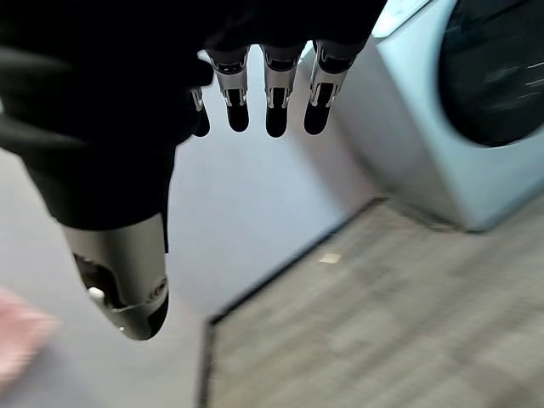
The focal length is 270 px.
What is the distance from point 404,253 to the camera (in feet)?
3.26

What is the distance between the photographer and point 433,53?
27.01 inches

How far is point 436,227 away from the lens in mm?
994

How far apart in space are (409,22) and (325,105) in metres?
0.73

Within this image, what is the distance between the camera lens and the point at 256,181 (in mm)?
1181

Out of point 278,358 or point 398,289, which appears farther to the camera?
point 278,358

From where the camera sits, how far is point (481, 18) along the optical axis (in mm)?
678

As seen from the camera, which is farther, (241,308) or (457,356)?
(241,308)

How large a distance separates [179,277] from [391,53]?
106.3 centimetres

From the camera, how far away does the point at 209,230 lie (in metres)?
1.16

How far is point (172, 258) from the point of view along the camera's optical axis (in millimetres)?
1139

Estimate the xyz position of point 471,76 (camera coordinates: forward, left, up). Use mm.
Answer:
(722, -572, 381)

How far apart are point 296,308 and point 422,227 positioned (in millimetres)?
596

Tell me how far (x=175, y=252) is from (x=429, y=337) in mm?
924

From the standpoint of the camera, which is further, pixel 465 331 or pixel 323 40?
pixel 465 331

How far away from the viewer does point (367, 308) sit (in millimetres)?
911

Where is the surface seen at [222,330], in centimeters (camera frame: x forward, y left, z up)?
(128.5, 17.6, -53.9)

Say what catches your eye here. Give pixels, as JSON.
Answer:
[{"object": "washing machine", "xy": [459, 111]}]
